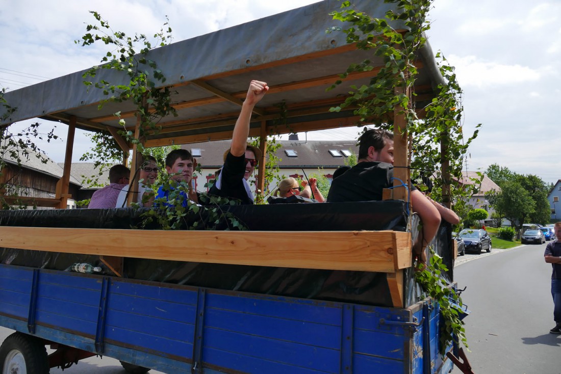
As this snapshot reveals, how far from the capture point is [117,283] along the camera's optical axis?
2938 millimetres

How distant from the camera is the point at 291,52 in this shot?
8.32 ft

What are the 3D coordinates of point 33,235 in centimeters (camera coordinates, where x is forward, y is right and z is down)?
(328, -199, 39)

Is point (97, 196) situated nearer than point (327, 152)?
Yes

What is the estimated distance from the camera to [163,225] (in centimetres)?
268

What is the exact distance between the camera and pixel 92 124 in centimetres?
561

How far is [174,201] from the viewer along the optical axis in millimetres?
2635

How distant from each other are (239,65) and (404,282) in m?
1.74

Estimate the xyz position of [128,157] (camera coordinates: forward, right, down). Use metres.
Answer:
(6.00, -2.24, -0.44)

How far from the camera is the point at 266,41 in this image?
8.68ft

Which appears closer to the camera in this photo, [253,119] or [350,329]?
[350,329]

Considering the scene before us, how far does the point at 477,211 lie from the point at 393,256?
2.20 m

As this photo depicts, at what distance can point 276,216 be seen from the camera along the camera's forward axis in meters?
2.34

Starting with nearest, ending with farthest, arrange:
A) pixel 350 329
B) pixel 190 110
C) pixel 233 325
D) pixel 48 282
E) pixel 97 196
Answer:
pixel 350 329, pixel 233 325, pixel 48 282, pixel 97 196, pixel 190 110

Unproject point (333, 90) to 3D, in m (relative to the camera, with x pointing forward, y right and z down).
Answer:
(4.19, 0.54, -0.99)

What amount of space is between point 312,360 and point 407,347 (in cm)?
49

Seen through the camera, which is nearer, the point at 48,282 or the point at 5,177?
the point at 48,282

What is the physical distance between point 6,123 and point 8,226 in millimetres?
1443

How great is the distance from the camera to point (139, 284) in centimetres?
282

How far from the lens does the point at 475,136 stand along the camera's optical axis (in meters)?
3.35

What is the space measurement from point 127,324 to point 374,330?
5.77 feet

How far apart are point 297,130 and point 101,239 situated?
9.82 ft

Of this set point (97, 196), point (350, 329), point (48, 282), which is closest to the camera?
point (350, 329)
